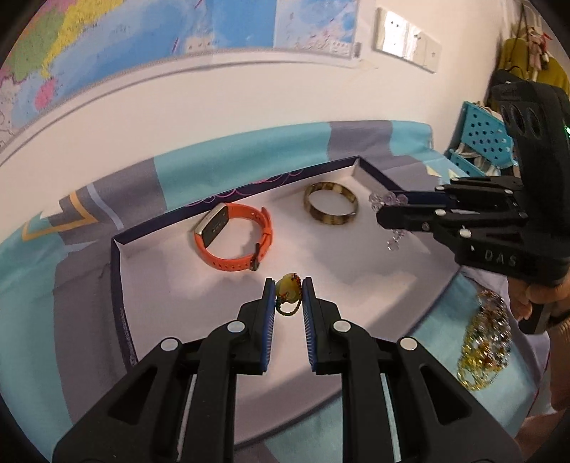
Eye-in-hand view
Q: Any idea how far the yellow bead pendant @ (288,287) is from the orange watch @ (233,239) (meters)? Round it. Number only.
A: 0.10
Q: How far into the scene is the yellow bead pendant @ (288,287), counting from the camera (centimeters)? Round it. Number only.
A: 12
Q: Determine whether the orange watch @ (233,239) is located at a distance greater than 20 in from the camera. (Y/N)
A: N
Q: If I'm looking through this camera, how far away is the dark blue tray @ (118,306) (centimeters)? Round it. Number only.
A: 12
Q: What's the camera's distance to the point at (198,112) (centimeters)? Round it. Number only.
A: 21
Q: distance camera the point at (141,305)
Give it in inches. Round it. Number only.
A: 6
